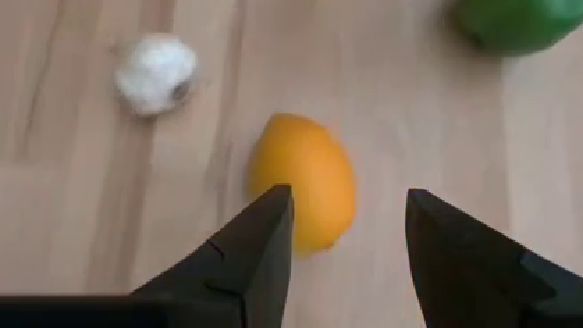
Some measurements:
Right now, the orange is 12.4 cm from the gripper tips.
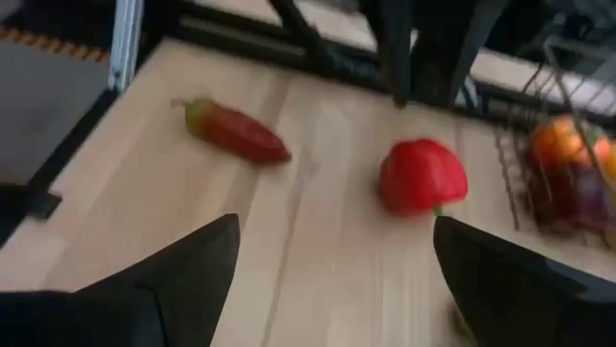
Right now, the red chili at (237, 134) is 23.9 cm from the gripper tips.
